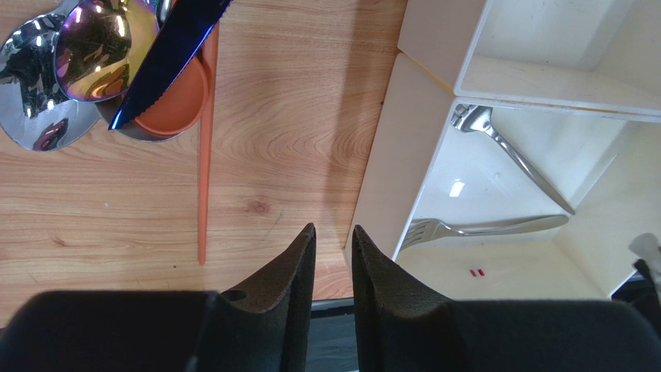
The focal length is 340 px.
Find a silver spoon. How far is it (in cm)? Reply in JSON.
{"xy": [47, 120], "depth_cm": 15.2}
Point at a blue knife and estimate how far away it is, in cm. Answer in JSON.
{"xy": [157, 75], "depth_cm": 15.7}
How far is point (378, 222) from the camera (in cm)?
21.4
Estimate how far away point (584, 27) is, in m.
0.20
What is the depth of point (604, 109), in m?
0.15
